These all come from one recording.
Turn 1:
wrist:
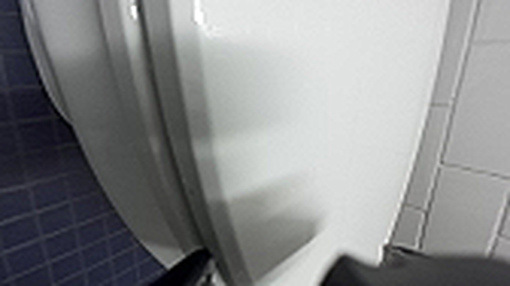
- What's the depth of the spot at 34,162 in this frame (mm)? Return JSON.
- {"estimate_mm": 472}
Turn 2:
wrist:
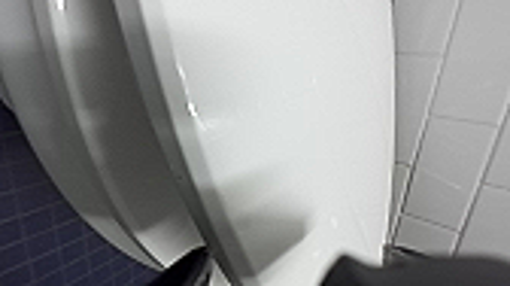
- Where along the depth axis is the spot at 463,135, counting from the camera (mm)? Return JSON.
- {"estimate_mm": 377}
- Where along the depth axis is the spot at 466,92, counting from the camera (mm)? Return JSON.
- {"estimate_mm": 372}
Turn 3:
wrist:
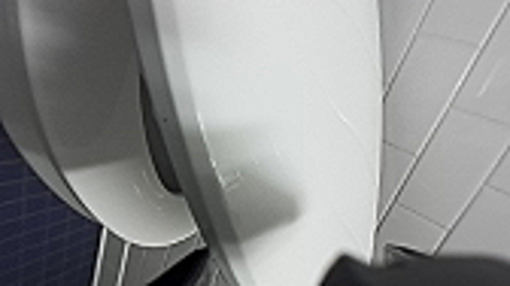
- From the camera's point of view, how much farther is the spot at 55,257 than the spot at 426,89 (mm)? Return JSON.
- {"estimate_mm": 422}
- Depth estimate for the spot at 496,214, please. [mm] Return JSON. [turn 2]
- {"estimate_mm": 370}
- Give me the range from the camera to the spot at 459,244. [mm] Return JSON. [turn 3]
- {"estimate_mm": 379}
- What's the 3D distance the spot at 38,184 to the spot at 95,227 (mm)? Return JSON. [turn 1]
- {"estimate_mm": 147}
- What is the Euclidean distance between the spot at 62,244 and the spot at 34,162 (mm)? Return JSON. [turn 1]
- {"estimate_mm": 176}
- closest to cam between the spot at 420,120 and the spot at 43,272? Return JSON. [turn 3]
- {"estimate": "spot at 420,120"}
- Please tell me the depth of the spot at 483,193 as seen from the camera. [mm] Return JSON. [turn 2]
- {"estimate_mm": 377}
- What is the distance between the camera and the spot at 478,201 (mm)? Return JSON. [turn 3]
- {"estimate_mm": 366}
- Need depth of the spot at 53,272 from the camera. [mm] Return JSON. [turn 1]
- {"estimate_mm": 531}
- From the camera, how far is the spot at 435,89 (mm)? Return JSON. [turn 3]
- {"estimate_mm": 371}
